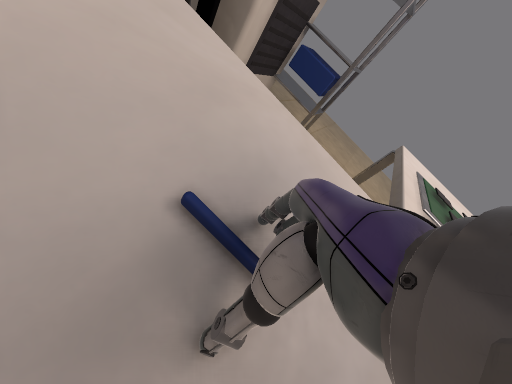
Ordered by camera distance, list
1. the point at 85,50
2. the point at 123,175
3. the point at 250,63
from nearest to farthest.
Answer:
1. the point at 123,175
2. the point at 85,50
3. the point at 250,63

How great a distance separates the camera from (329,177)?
0.394 meters

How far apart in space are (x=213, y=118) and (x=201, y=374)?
0.285 meters

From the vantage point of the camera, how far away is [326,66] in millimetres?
1603

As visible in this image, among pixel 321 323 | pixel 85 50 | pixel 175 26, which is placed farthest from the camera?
pixel 175 26

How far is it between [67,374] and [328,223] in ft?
0.501

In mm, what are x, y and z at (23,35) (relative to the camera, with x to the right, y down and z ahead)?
(-236, -159, 199)

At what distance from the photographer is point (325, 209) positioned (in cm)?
8.7

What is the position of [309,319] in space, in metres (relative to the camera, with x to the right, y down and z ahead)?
(0.053, 0.126, 0.193)

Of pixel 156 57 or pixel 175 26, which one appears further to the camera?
pixel 175 26

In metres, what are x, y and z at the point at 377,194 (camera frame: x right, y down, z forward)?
(1.627, 0.033, 2.614)

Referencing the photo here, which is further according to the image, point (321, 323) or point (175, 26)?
point (175, 26)

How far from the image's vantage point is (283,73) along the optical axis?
2034 mm

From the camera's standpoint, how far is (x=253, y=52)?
141.2 centimetres

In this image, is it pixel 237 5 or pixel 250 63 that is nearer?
pixel 237 5

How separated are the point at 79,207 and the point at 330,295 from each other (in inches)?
6.88

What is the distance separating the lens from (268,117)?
39.7cm

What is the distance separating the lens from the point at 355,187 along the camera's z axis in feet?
1.432

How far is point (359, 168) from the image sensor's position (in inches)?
110.48

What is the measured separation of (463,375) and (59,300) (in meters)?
0.172

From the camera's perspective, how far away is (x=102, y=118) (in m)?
0.194

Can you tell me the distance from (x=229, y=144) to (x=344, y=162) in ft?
8.725

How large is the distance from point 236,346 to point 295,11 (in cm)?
185.8
